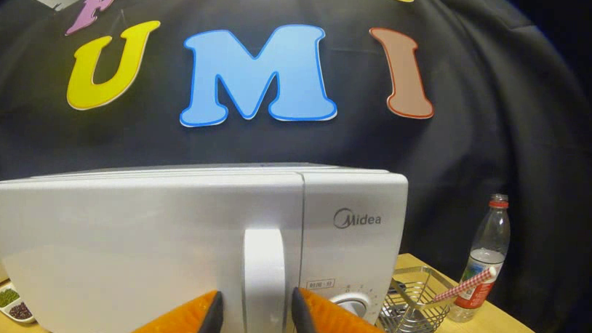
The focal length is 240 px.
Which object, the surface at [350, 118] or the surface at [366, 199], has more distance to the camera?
surface at [350, 118]

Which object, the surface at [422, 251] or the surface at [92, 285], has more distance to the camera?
surface at [422, 251]

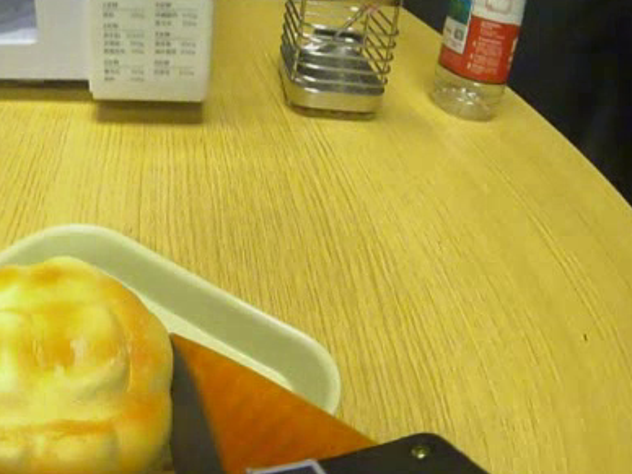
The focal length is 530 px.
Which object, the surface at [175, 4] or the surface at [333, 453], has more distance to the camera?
surface at [175, 4]

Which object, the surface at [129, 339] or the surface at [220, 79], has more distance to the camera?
surface at [220, 79]

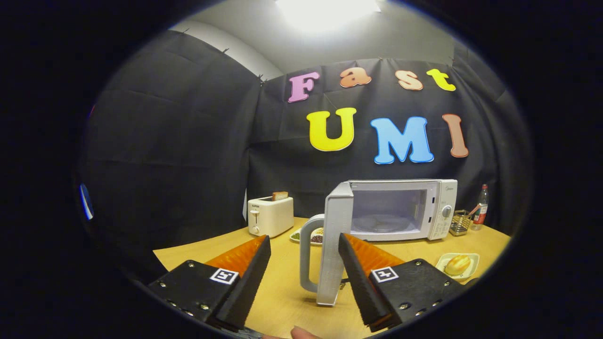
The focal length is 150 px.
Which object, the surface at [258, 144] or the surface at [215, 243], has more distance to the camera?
surface at [258, 144]

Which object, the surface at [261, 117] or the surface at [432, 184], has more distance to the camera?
surface at [261, 117]

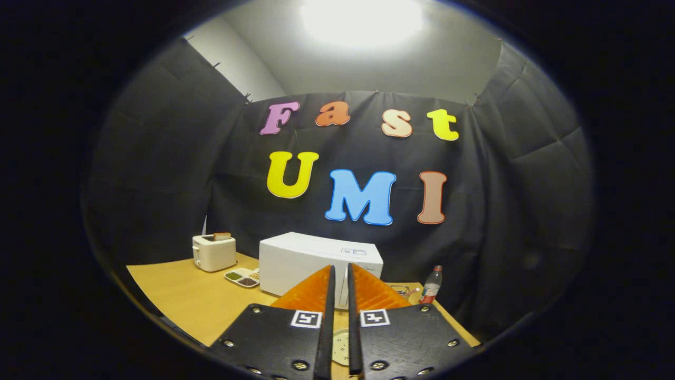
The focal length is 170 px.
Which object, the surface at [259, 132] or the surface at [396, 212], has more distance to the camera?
surface at [259, 132]

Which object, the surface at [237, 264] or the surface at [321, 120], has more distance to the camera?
surface at [321, 120]

